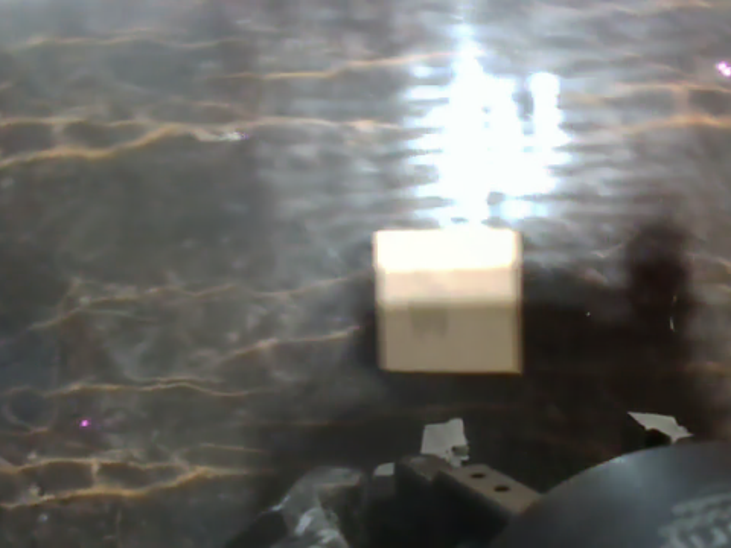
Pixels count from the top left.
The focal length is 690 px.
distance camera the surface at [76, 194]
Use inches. The surface at [76, 194] sits about 12 in away.
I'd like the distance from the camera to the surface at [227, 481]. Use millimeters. It's roughly 307 mm from the lens.
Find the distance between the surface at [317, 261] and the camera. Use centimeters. About 30 cm from the camera.
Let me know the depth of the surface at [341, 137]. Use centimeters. 29 cm or so.
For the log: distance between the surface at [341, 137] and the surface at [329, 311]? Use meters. About 0.07 m apart.
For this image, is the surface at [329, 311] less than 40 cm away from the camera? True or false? true
